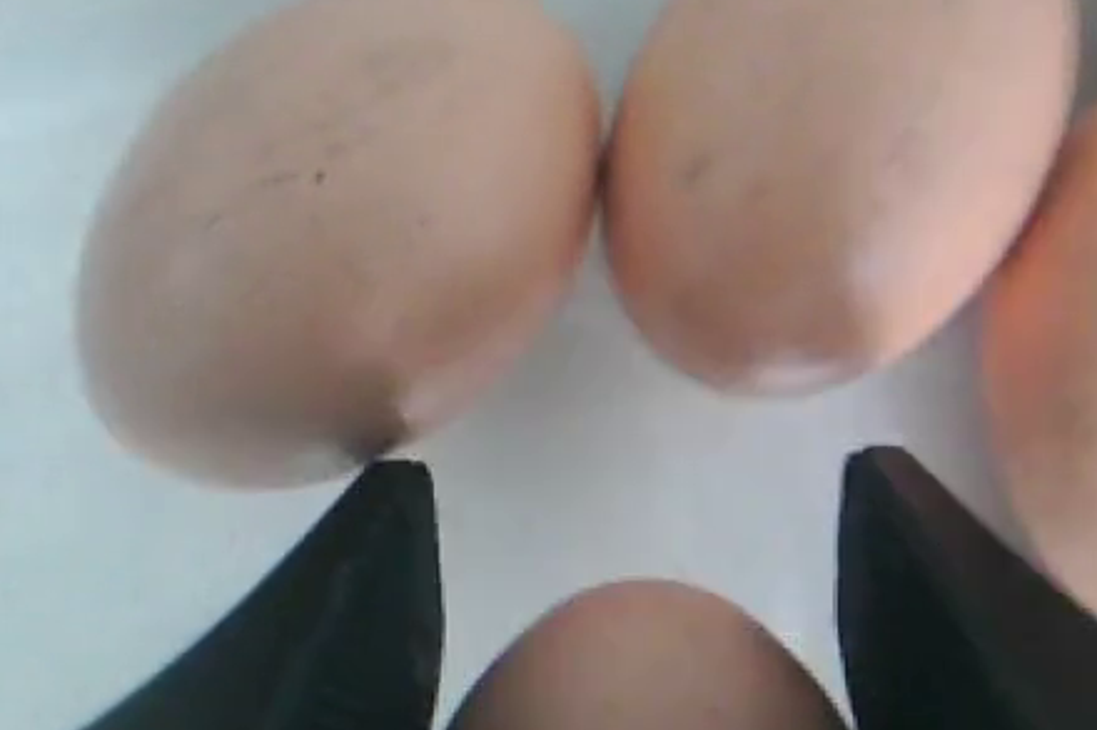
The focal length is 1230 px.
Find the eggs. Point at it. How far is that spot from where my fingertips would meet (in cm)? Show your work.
Where the fingertips would meet: pixel (635, 550), depth ≈ 12.0 cm
Eggs: pixel (823, 130), depth ≈ 11.4 cm
Ahead = object depth - fingertip depth = 11.4 - 12.0 = -0.6 cm
Right of the fingertips ≈ 1.7 cm
Down from the fingertips ≈ -4.1 cm
Distance = √(ahead² + right² + down²) = √((-0.6)² + 1.7² + (-4.1)²) = 4.5 cm
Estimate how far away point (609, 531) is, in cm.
9.9
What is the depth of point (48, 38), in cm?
15.9
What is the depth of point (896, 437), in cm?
15.8
